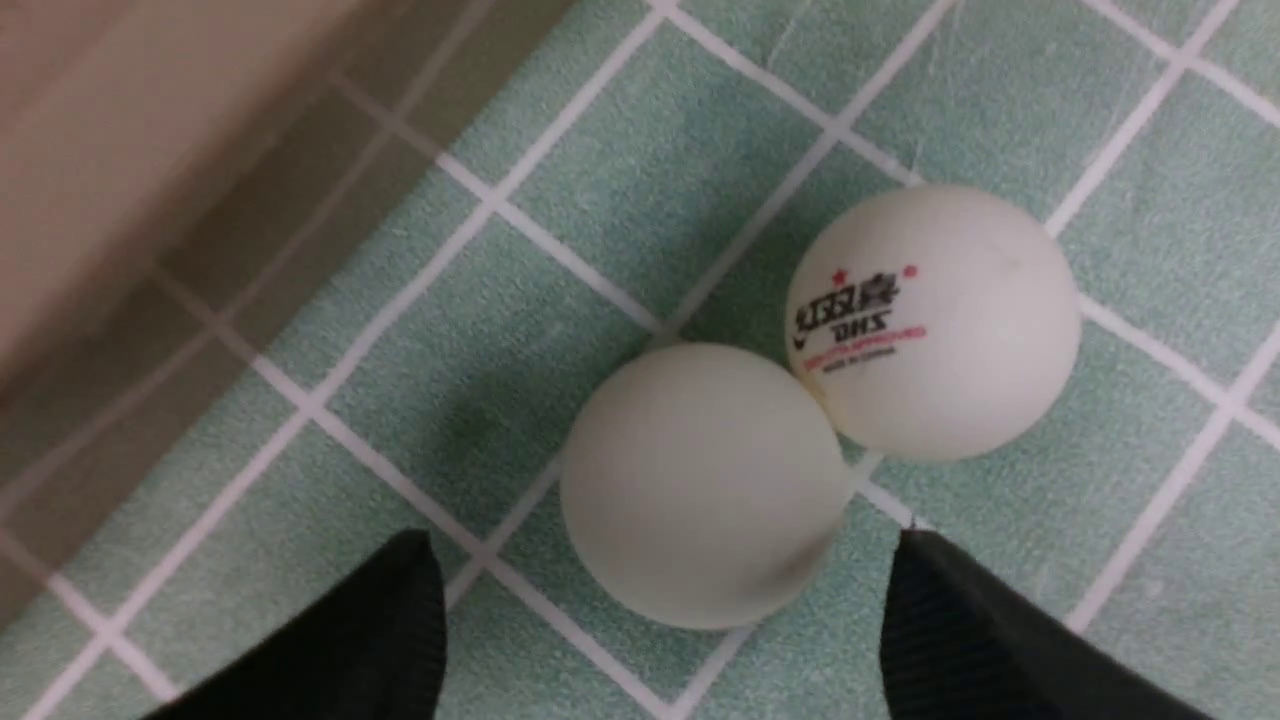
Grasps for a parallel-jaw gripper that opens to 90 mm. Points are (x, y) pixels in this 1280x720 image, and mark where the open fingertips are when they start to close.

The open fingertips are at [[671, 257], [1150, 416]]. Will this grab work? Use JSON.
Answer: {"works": true}

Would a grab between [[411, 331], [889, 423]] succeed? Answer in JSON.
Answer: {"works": false, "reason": "finger_hits_object"}

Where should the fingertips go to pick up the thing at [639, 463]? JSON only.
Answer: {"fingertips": [[691, 275], [916, 585]]}

